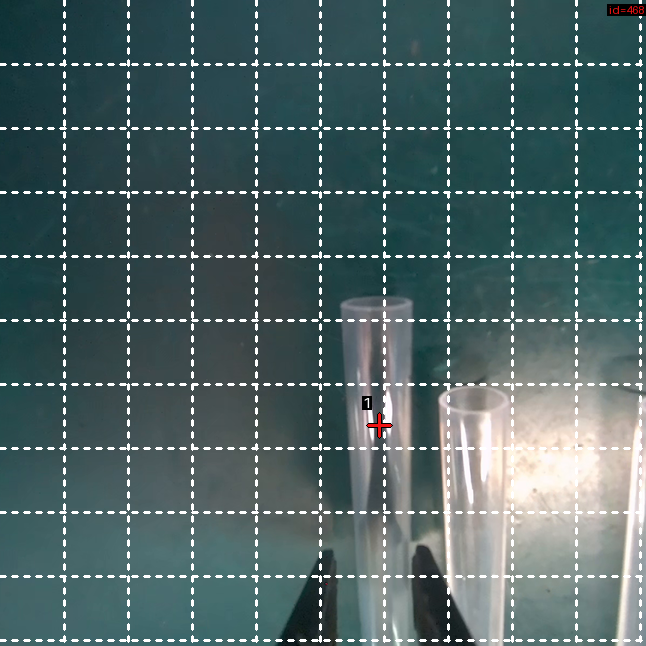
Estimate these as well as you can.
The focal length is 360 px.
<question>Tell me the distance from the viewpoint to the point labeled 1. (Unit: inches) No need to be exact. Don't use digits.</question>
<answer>Four inches.</answer>
